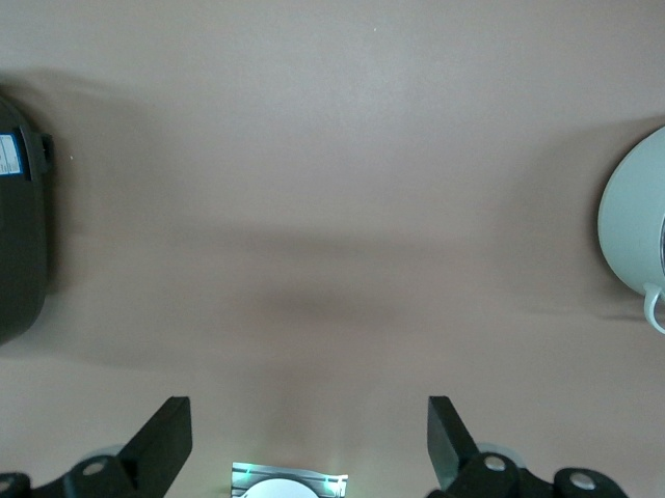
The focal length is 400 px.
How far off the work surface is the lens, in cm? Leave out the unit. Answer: 55.2
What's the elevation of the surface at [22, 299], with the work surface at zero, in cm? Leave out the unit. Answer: 8.2
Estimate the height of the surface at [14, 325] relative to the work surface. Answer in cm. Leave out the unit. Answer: 9.4
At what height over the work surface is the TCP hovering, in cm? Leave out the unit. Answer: 41.3
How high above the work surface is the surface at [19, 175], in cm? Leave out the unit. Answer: 7.2
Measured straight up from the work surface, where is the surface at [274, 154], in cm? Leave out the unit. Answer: 0.0
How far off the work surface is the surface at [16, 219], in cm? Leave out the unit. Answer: 8.0
